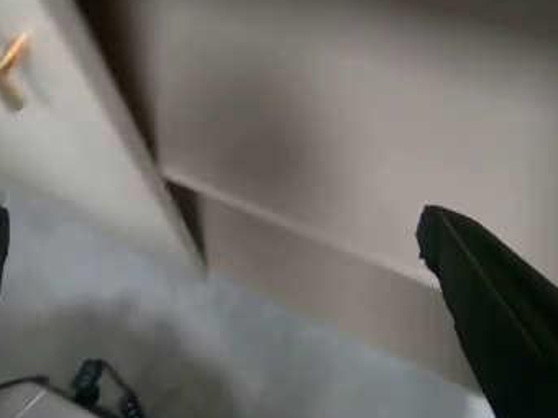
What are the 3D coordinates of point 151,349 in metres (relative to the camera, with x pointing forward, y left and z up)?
(0.766, 0.186, -0.208)

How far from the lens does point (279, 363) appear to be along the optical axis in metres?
0.763

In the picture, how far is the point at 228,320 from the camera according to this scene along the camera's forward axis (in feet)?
2.574

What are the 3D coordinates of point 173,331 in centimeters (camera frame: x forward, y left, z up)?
(77.7, 15.6, -18.2)

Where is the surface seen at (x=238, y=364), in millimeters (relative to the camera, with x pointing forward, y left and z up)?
(761, 58, -223)

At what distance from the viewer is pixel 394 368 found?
767mm

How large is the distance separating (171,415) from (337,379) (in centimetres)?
23.6

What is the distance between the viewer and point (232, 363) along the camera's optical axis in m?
0.761

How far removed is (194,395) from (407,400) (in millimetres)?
286

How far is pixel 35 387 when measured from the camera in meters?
0.689

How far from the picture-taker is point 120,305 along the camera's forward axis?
31.14 inches

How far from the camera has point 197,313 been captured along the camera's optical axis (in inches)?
30.96

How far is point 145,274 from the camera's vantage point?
807 millimetres

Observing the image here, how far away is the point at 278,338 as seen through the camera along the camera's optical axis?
77.6 cm
